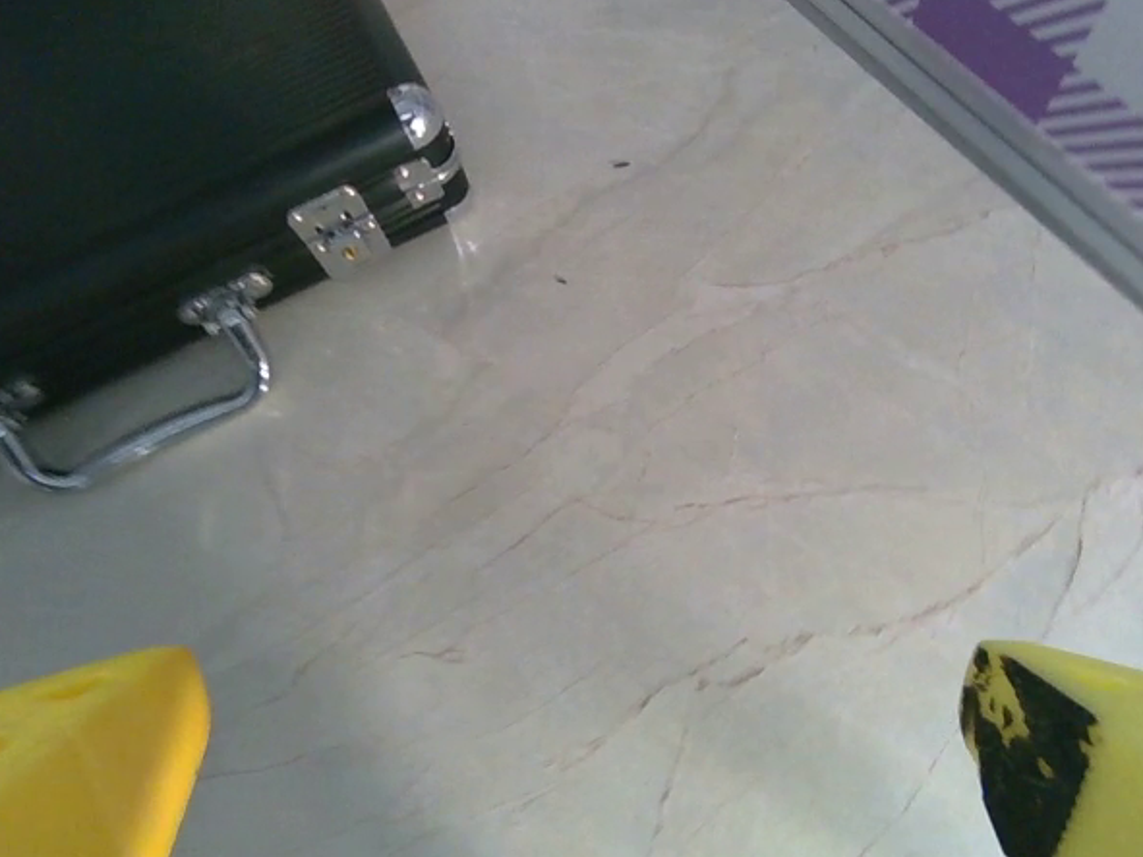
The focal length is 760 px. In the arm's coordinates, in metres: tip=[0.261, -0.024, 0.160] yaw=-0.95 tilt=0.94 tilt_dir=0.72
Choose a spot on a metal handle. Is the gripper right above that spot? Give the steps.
Metal handle: at (138, 442)
Going straight down, the gripper lands at: (653, 746)
Gap right in the image: about -0.188 m
Gap up in the image: about 0.108 m
Image right, in the arm's axes = (cos(yaw), sin(yaw)) = (cos(-0.95), sin(-0.95)) = (0.582, -0.813)
Image up, in the arm's axes = (-sin(yaw), cos(yaw)) = (0.813, 0.582)
Move = gap right * image right + gap up * image up = -0.188 * (0.582, -0.813) + 0.108 * (0.813, 0.582) = (-0.022, 0.216) m
New position = tip + move = (0.261, -0.024) + (-0.022, 0.216) = (0.239, 0.192) m
Distance to move = sqrt((-0.022)^2 + 0.216^2) = 0.217 m
Lined up (within 0.02 m)? 0.217 >= 0.02, so no
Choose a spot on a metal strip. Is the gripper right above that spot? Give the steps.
Metal strip: at (966, 97)
Going straight down, the gripper lands at: (653, 746)
Gap right in the image: about 0.154 m
Gap up in the image: about 0.259 m
Image right, in the arm's axes = (cos(yaw), sin(yaw)) = (cos(-0.95), sin(-0.95)) = (0.582, -0.813)
Image up, in the arm's axes = (-sin(yaw), cos(yaw)) = (0.813, 0.582)
Move = gap right * image right + gap up * image up = 0.154 * (0.582, -0.813) + 0.259 * (0.813, 0.582) = (0.300, 0.026) m
New position = tip + move = (0.261, -0.024) + (0.300, 0.026) = (0.561, 0.002) m
Distance to move = sqrt(0.300^2 + 0.026^2) = 0.301 m
Lined up (within 0.02 m)? 0.301 >= 0.02, so no
